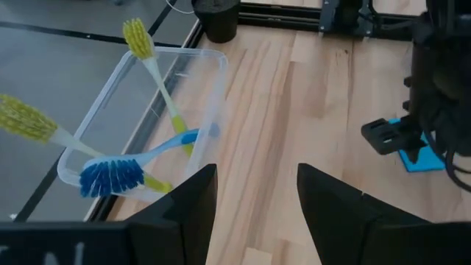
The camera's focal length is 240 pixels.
**Question:** Does the blue brush near (111,175) appear on the right-hand side relative to the gripper?
**Answer:** no

**Question:** How far should the end effector advance along its axis to be level with the blue brush near (111,175)? A rough figure will do. Use a full sentence.
**Answer:** The forward distance from the fingertips along the gripper's pointing direction to the blue brush near (111,175) is 14 centimeters.

